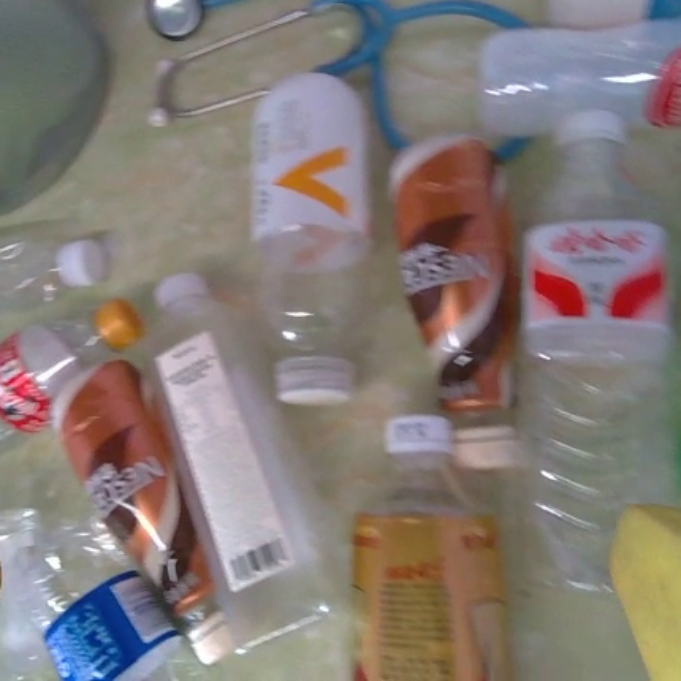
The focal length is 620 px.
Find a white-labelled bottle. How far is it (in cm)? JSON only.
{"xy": [669, 72], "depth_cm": 29.5}
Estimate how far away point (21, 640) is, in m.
0.336
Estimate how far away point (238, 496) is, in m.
0.292
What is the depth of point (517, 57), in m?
0.317
